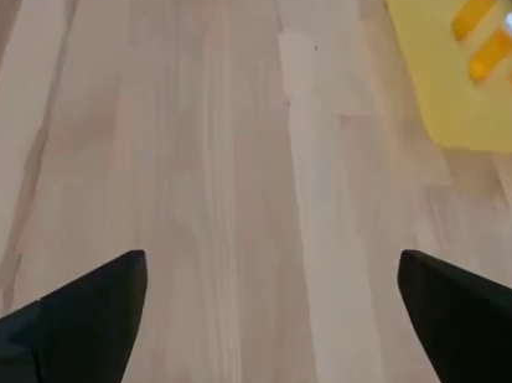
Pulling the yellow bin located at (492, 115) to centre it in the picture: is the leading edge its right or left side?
Left.
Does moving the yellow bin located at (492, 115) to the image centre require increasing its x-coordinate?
No.
